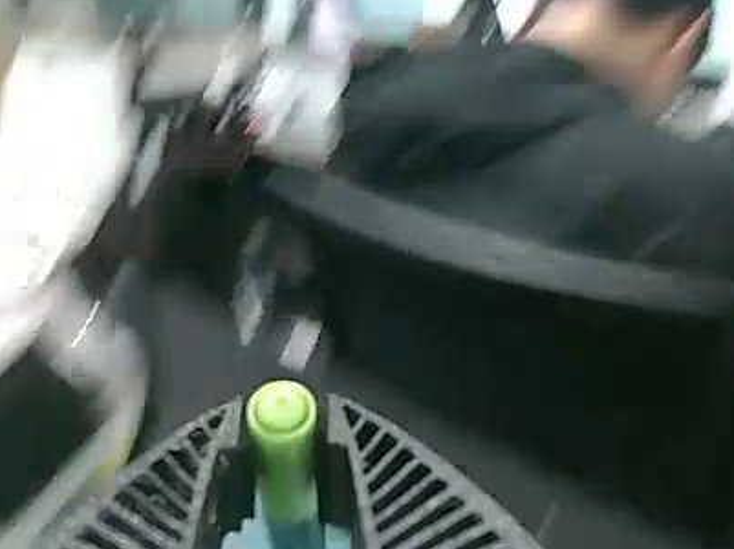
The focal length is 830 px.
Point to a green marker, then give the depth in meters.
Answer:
(284, 473), 0.128 meters

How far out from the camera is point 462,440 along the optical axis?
19.72 inches

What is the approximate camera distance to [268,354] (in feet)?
1.884

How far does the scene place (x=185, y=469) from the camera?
11.0 cm

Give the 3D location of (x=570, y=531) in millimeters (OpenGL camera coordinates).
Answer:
(105, -133, -434)

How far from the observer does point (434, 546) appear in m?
0.098

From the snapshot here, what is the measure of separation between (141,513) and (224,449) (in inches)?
0.69

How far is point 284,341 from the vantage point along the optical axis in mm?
599

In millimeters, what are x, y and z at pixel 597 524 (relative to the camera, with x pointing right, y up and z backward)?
(121, -132, -443)

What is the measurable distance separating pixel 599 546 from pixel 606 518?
0.089 ft

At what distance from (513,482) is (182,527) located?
392 millimetres

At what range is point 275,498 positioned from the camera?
13.1 cm

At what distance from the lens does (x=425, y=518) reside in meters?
0.102

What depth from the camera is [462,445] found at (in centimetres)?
49.6
